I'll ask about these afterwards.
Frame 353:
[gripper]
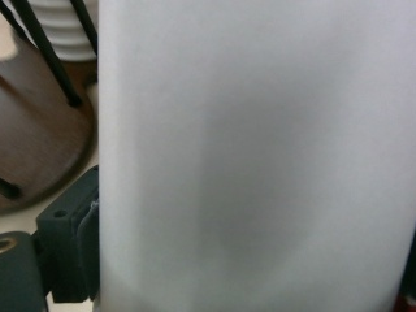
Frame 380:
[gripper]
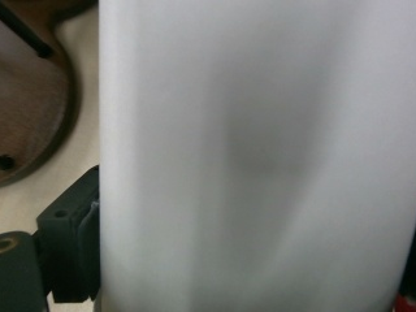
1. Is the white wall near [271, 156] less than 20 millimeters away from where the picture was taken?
nope
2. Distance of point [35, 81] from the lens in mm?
154 millimeters
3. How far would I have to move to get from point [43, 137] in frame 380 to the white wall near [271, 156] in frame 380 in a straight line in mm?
143 millimeters
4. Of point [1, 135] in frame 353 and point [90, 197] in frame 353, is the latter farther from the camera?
nope
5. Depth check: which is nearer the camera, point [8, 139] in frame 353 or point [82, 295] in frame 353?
point [82, 295] in frame 353
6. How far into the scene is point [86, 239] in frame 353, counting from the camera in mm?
61 millimeters
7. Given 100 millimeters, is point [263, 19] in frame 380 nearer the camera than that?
yep
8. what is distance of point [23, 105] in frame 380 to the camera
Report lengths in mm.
152 millimeters
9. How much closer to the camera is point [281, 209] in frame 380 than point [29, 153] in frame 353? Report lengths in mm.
114 millimeters
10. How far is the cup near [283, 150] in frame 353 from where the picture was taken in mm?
45 millimeters
